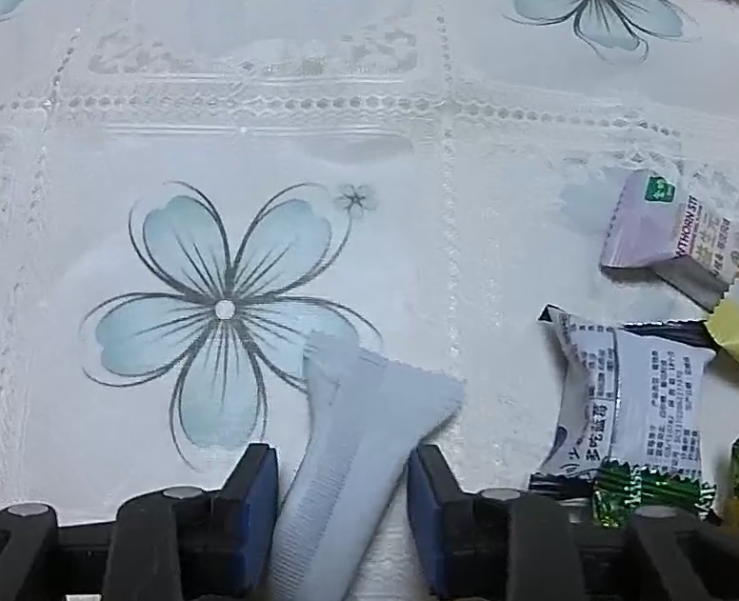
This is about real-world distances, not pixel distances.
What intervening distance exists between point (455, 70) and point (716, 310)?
0.11 metres

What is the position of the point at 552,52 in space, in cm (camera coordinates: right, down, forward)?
(6.5, -8.6, 23.3)

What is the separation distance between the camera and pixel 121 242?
0.20 metres

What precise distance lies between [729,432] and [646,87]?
0.402ft

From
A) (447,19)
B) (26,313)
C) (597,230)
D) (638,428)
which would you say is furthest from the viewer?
(447,19)

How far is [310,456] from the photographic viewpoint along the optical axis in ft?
0.60

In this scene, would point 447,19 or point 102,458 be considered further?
point 447,19

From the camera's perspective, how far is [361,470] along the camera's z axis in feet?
0.60

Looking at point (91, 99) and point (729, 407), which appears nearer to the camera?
point (729, 407)

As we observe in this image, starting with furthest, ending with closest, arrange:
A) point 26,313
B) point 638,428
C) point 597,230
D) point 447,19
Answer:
point 447,19
point 597,230
point 26,313
point 638,428

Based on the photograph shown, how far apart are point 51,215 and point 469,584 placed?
164 mm

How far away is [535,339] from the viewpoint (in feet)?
0.65

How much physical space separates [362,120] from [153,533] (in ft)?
0.52

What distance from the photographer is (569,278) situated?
0.674 ft

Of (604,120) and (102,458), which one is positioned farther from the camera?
(604,120)

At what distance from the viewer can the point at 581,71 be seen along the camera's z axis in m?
0.23

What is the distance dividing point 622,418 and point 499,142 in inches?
3.84

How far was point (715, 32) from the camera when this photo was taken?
246 mm

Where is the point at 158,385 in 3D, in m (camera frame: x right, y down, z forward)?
(-0.057, 0.023, 0.186)

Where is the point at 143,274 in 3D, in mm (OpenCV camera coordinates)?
(-65, -7, 197)

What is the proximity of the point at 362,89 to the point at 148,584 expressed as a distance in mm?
179

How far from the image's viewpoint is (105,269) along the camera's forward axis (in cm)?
19.7

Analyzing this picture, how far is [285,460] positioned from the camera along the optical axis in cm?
18.2
